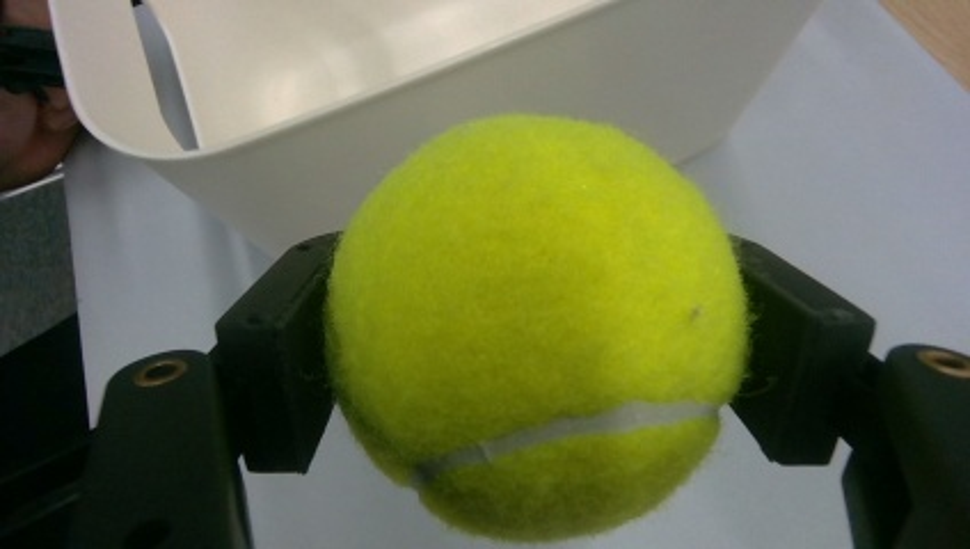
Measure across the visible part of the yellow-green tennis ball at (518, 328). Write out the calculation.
Real size ≈ 6.5 cm
Edges: (328, 328), (744, 328)
Size in pixels = 744 − 328 = 416 px
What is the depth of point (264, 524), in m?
0.226
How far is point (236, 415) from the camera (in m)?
0.074
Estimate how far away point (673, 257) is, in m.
0.069
